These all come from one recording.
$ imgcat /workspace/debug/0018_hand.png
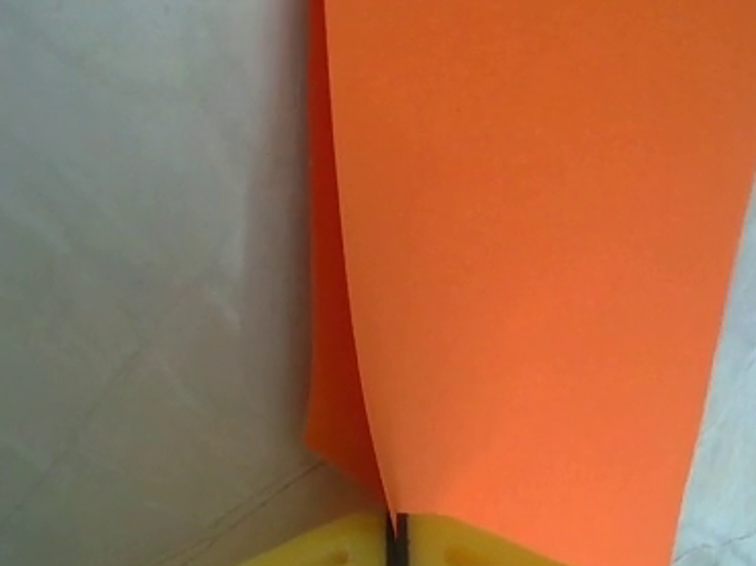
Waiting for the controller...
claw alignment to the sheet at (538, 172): Right: 1.8 cm, up: 3.7 cm
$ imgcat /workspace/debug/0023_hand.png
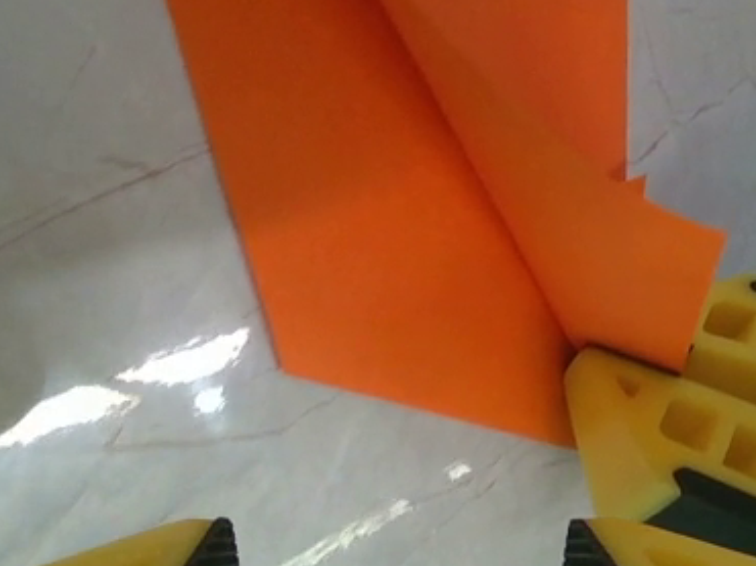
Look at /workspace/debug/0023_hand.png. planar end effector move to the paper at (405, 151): Right: 0.2 cm, up: 2.8 cm
